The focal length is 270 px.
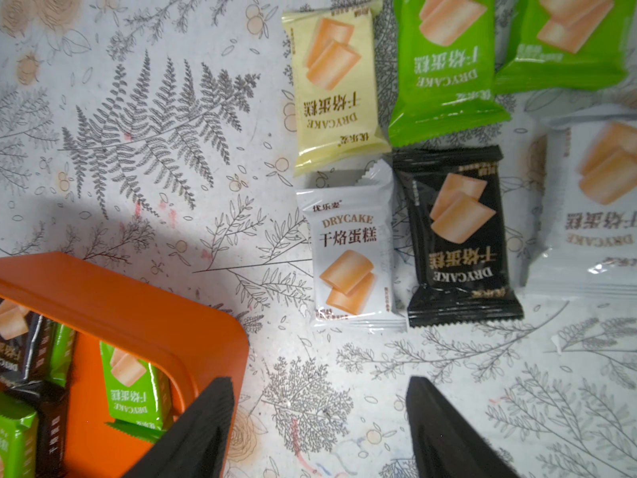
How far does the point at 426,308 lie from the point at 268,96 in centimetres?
14.7

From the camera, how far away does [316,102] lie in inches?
5.68

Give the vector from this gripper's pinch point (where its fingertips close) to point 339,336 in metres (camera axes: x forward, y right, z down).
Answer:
(0.072, 0.012, 0.006)

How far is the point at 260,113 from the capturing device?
166 mm

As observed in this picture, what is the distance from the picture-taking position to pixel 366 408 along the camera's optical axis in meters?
0.17

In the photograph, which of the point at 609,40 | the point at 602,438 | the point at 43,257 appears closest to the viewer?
the point at 609,40

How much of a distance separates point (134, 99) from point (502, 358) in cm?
27.5

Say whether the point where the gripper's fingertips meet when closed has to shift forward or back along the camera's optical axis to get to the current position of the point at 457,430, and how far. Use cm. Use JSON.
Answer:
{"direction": "back", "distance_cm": 2.7}

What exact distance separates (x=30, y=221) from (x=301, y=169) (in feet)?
0.73

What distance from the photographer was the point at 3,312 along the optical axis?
0.18 m

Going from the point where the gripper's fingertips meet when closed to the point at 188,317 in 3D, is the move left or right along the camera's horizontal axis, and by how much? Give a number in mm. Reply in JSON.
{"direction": "left", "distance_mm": 80}

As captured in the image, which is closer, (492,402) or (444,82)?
(444,82)

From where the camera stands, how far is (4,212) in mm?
214

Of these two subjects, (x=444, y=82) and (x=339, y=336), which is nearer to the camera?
(x=444, y=82)

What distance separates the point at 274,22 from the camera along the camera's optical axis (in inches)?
6.30

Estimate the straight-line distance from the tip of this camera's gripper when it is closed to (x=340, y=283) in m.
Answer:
0.06

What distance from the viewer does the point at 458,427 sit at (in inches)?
2.72

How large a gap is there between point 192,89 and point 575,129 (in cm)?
20.9

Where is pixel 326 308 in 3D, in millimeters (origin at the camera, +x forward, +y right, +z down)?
(150, 5, 36)

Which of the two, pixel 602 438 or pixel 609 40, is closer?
pixel 609 40

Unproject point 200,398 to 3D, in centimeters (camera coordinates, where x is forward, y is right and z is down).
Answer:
(8.0, -3.5, 4.4)

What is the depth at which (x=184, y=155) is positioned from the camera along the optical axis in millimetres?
179

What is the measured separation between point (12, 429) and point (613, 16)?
1.323ft

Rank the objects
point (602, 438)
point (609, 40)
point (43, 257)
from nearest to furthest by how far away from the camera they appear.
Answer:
point (609, 40)
point (602, 438)
point (43, 257)

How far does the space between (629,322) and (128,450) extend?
333 millimetres

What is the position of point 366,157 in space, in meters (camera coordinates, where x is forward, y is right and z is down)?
(0.154, 0.028, -0.044)

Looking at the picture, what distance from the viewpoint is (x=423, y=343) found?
15.7 cm
